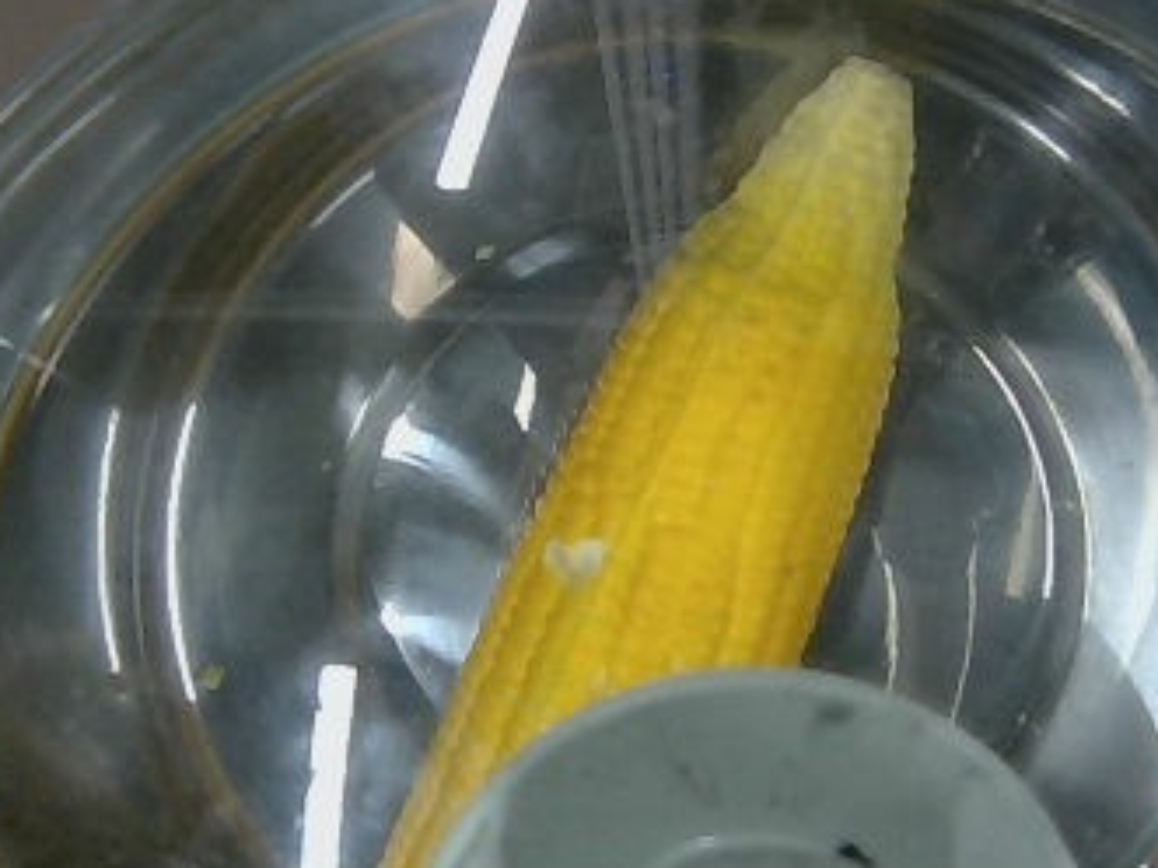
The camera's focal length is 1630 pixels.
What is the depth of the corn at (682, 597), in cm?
25.0
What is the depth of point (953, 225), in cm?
26.4
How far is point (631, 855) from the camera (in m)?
0.147
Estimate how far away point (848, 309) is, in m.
0.238
